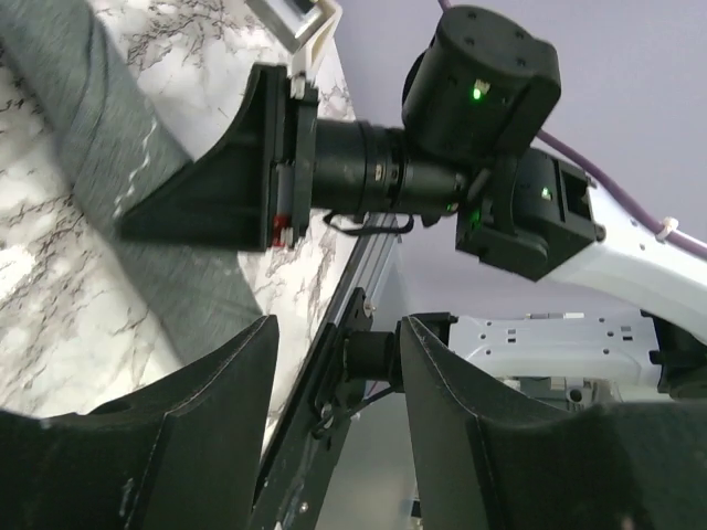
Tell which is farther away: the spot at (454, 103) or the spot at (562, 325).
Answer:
the spot at (562, 325)
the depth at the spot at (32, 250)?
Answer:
approx. 8.4 in
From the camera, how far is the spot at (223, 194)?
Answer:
approx. 9.4 in
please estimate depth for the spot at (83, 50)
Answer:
approx. 7.9 in
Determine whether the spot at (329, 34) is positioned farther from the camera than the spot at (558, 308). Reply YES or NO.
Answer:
NO
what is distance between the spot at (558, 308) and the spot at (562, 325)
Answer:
approx. 16.0 in
